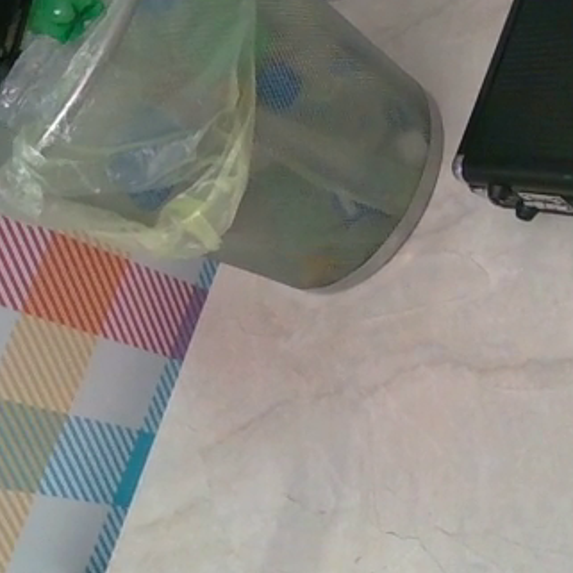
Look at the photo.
Question: Report the horizontal and vertical correction that brings the gripper in line with the green bottle. I need it in metres. Answer in a sentence.
Answer: Shift it 0.167 m left and 0.015 m up.

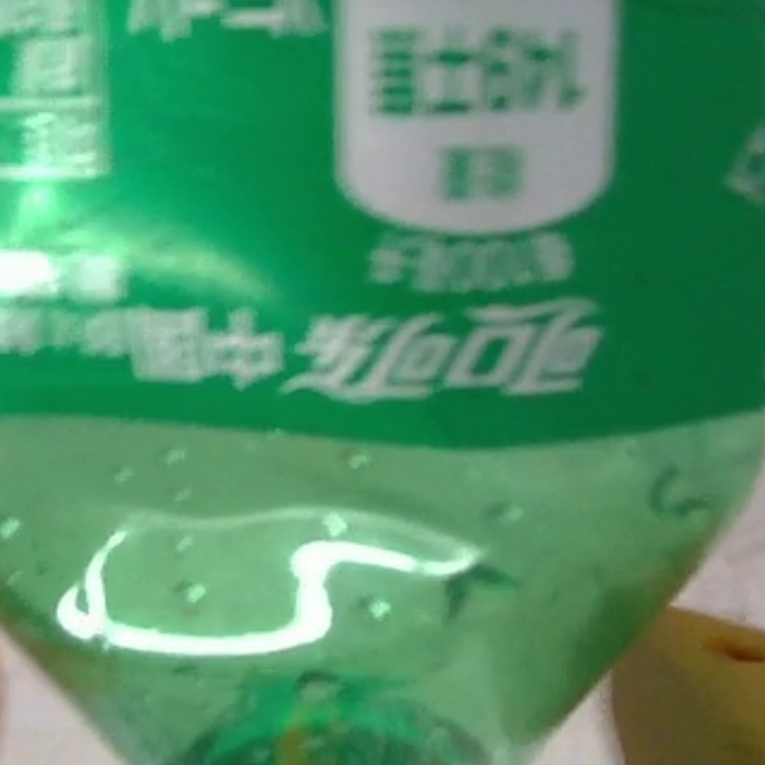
Question: Report the horizontal and vertical correction that brings the gripper in line with the green bottle. I need it in metres. Answer in a sentence.
Answer: Shift it 0.000 m right and 0.061 m up.

